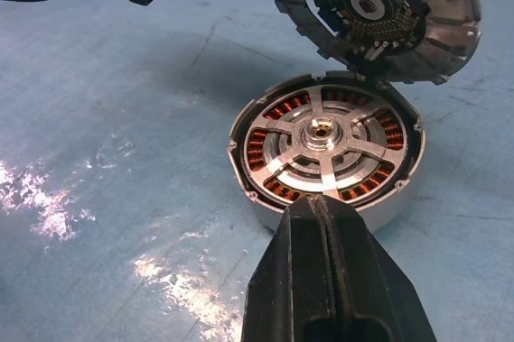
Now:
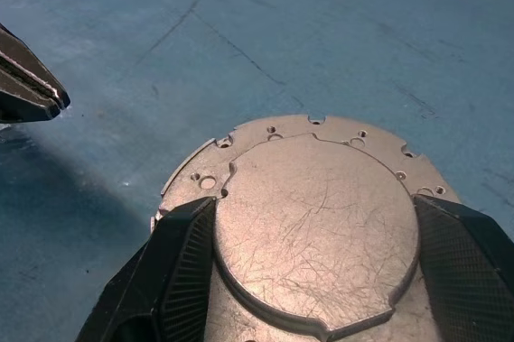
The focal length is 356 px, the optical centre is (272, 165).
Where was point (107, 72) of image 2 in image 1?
[166, 89]
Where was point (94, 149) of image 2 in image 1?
[172, 137]
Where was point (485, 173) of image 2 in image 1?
[451, 89]
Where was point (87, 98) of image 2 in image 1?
[158, 108]
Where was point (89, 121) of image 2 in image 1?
[164, 121]
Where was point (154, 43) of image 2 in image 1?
[192, 62]
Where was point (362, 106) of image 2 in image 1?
hidden
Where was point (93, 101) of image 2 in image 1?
[162, 109]
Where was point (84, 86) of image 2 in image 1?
[153, 101]
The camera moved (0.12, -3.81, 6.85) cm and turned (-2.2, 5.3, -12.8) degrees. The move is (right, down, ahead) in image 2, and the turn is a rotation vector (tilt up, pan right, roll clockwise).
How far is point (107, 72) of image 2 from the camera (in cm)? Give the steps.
Same point in image 1: (166, 89)
Lens distortion: small
Corrected for the turn = (166, 89) rotated by (2.2, -5.3, 12.8) degrees = (150, 46)
Disparity in x = 150 − 107 = 43 px
Pixels from centre = 150 − 272 = -122 px
Depth = (focal length × move right − pixels from centre × move ahead) / disparity = (356 × 0.12 − (-122) × 6.85) / 43 = (42.72 − (-835.7)) / 43 = 878.42 / 43 = 20.4 cm
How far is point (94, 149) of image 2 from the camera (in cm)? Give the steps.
Same point in image 1: (172, 137)
Lens distortion: small
Corrected for the turn = (172, 137) rotated by (2.2, -5.3, 12.8) degrees = (146, 96)
Disparity in y = 96 − 149 = -53 px
Pixels from centre = 96 − 165 = -69 px
Depth = (focal length × move down − pixels from centre × move ahead) / disparity = (356 × (-3.81) − (-69) × 6.85) / (-53) = (-1356.36 − (-472.65)) / (-53) = -883.71 / (-53) = 16.7 cm
